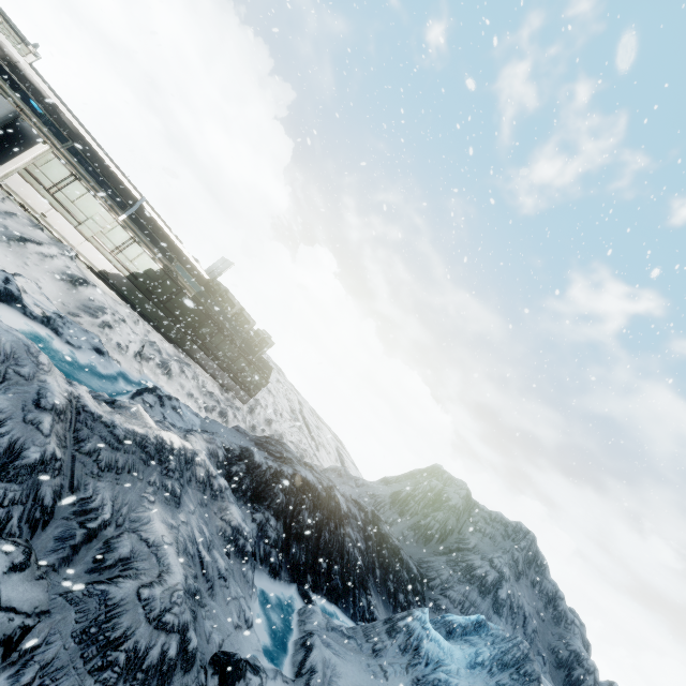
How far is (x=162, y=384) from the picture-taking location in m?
17.2

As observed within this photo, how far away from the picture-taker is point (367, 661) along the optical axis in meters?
9.98

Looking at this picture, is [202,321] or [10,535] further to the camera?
[202,321]

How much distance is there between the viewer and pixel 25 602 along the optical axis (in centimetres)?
445

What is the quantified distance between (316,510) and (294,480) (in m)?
1.97

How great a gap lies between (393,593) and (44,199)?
27.7 meters

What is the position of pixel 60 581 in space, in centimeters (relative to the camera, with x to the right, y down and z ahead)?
(-412, 348, 500)

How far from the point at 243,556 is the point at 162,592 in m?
4.70

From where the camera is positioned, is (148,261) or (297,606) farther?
(148,261)

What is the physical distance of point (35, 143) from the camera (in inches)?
622

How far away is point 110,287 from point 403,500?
28.8 m

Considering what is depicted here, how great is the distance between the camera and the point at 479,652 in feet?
34.6

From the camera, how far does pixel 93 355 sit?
13000 millimetres

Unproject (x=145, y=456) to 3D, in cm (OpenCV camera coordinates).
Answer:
(-440, 252, 763)

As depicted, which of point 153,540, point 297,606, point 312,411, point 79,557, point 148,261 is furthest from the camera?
point 312,411

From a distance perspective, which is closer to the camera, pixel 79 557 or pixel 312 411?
pixel 79 557

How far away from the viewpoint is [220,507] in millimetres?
10148

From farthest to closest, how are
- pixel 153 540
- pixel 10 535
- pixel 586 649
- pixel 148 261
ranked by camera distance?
pixel 586 649, pixel 148 261, pixel 153 540, pixel 10 535

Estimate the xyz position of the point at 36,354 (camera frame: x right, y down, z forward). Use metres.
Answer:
(-5.82, 0.21, 6.52)

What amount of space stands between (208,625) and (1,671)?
374cm

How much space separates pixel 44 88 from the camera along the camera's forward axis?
1734 centimetres

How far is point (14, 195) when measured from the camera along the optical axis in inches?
626

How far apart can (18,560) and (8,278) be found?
10211mm
